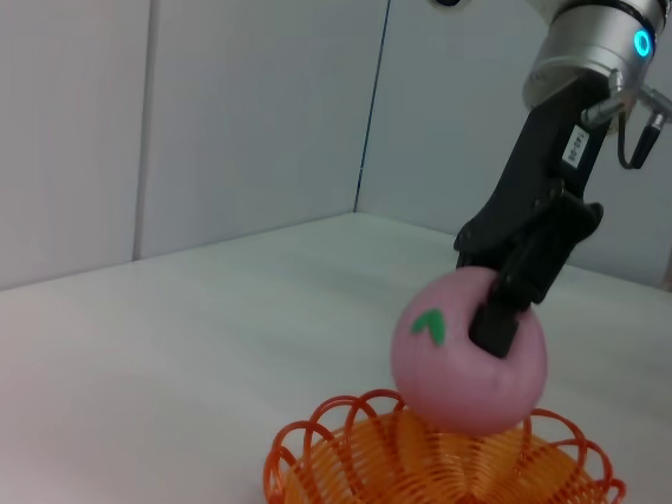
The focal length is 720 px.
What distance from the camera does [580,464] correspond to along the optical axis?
0.333 meters

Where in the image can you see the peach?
(469, 357)

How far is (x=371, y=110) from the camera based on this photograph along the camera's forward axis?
33.78 inches

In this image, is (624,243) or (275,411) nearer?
(275,411)

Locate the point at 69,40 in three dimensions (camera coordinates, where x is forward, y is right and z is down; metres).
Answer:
(0.482, -0.177, -0.140)

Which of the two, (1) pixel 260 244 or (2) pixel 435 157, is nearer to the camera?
(1) pixel 260 244

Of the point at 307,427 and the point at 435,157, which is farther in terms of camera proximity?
the point at 435,157

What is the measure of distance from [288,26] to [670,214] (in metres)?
0.436

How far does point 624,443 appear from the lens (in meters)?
0.420

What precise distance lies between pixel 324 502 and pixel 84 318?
25.3 cm

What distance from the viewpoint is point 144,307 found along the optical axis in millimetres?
509

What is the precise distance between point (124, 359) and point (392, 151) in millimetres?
509

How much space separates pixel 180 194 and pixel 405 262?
0.774ft

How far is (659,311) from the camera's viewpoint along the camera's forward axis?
0.688m

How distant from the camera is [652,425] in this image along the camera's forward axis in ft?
1.472

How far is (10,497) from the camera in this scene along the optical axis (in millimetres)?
297

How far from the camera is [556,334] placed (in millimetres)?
582

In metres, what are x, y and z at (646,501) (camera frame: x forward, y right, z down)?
(0.364, 0.156, 0.125)
